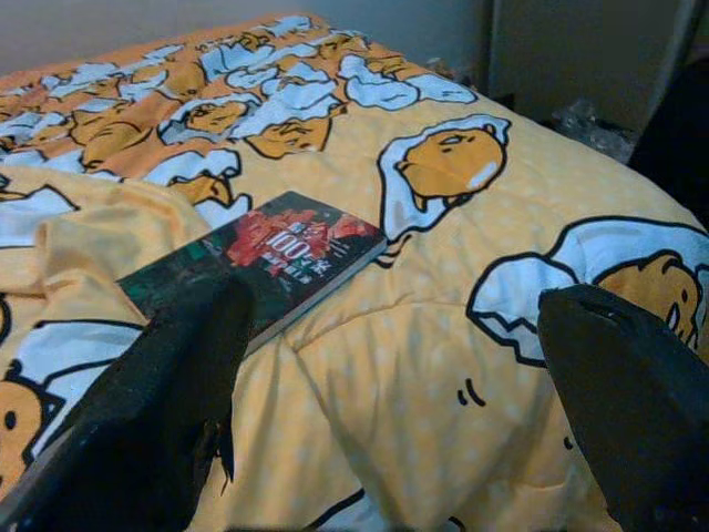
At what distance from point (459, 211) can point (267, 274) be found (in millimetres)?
188

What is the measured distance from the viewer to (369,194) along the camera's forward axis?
46.2 centimetres

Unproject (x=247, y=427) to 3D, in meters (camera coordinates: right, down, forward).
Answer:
(-0.072, 0.105, 0.301)

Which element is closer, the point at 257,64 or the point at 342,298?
the point at 342,298

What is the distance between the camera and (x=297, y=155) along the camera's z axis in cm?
56.1

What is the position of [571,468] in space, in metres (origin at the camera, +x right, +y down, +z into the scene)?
(0.195, 0.184, 0.419)

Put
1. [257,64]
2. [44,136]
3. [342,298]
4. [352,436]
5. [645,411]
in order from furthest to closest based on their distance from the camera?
[257,64]
[44,136]
[342,298]
[352,436]
[645,411]

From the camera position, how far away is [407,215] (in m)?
0.431

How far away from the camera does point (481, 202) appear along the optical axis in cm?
44.2

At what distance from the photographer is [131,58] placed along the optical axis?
1.152m

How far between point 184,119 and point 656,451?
2.625ft

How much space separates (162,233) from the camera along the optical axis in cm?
43.2

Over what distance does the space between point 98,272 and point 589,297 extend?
0.392 metres

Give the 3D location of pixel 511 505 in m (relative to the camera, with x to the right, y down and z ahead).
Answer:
(0.145, 0.225, 0.432)

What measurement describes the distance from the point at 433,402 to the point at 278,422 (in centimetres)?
12.0

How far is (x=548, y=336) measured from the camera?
3.84 inches

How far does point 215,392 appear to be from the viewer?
0.079 m

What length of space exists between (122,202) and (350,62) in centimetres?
53.1

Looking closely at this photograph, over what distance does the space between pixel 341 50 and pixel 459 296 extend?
71.8 cm

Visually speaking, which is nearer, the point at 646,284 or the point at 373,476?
the point at 373,476

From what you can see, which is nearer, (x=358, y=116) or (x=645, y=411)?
(x=645, y=411)

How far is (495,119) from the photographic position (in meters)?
0.572

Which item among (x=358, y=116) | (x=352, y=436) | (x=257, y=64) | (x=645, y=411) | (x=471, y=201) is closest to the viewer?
(x=645, y=411)
